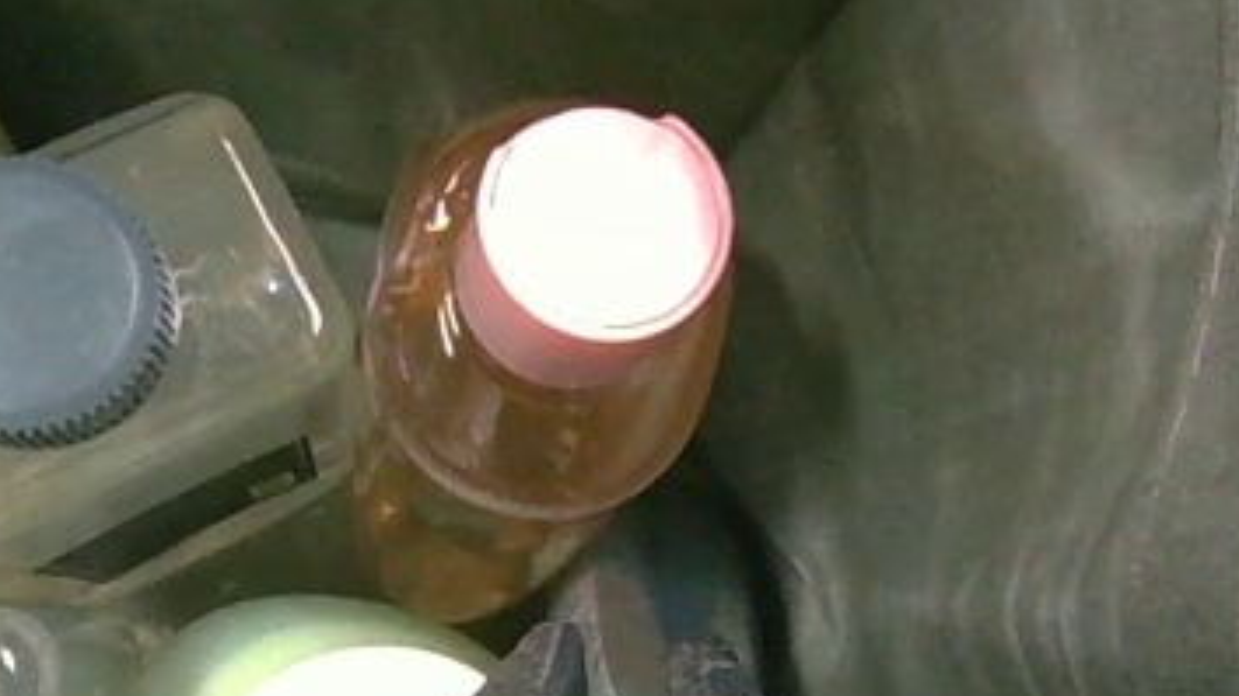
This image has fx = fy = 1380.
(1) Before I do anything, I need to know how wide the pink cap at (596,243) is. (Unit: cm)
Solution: About 3.7 cm
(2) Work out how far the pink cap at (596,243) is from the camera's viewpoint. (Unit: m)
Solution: About 0.161 m
